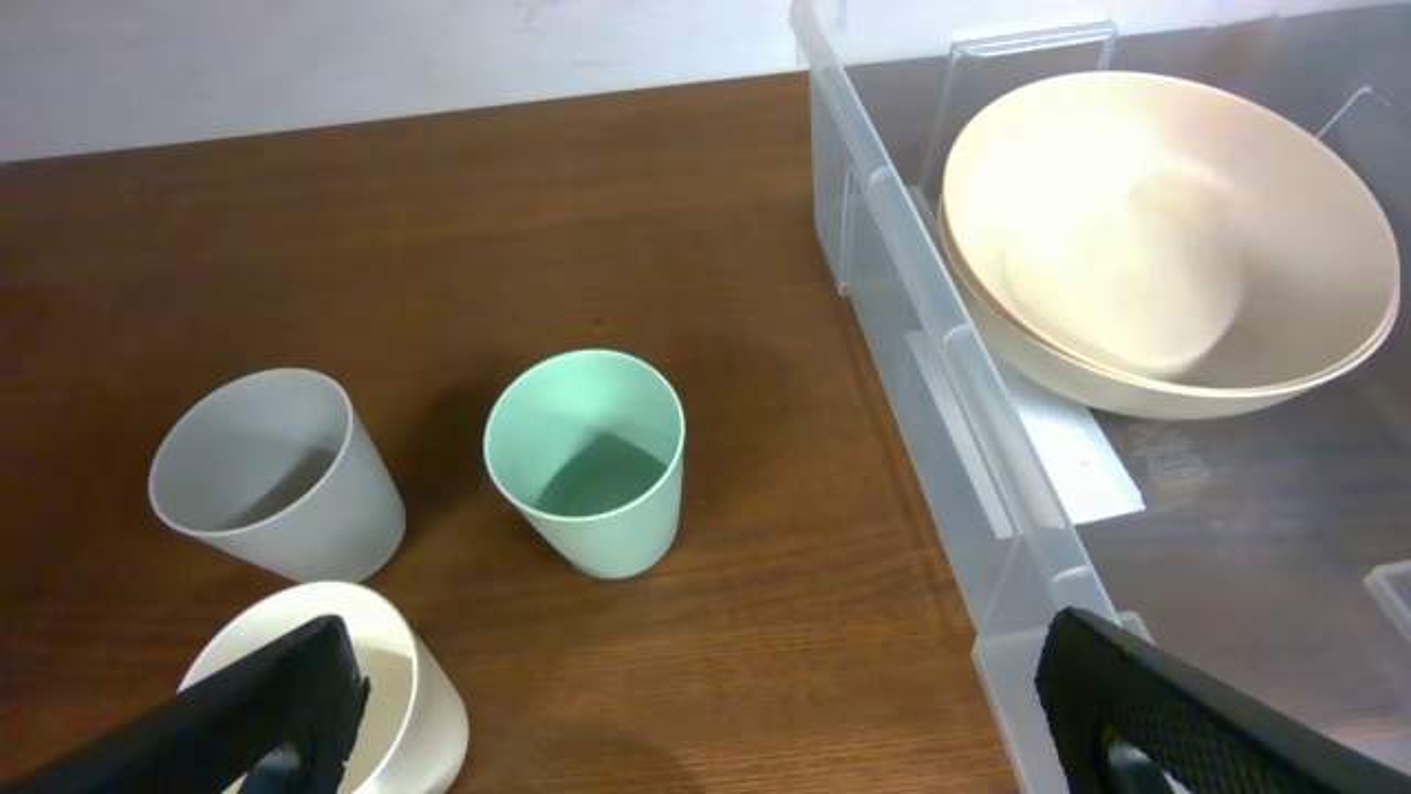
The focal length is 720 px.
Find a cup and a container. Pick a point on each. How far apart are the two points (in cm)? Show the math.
Cup: pixel (272, 486), depth ≈ 32.8 cm
Container: pixel (1237, 574), depth ≈ 30.6 cm
Gap across the image ≈ 43.1 cm
Depth gap = 32.8 - 30.6 = 2.2 cm
Distance = sqrt(gap across the image^2 + depth gap^2) = sqrt(43.1^2 + 2.2^2) = 43.2 cm
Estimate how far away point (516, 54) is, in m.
0.527
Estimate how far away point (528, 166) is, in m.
0.509
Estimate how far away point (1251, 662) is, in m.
0.285
